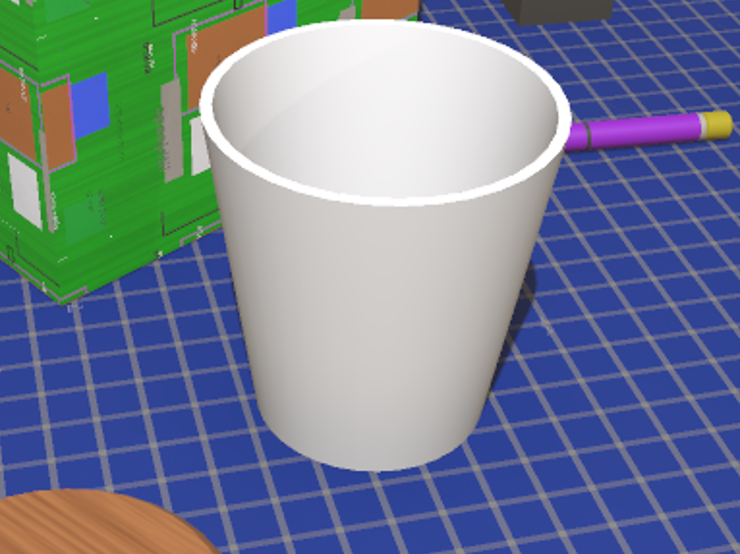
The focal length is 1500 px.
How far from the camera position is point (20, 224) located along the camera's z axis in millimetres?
439

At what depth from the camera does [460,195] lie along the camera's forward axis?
331mm

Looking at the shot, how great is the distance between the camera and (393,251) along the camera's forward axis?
1.103 feet

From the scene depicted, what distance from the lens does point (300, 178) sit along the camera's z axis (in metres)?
0.41

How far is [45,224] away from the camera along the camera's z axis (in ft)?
1.40

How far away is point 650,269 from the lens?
1.541ft

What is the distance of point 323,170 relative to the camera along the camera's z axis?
16.23 inches
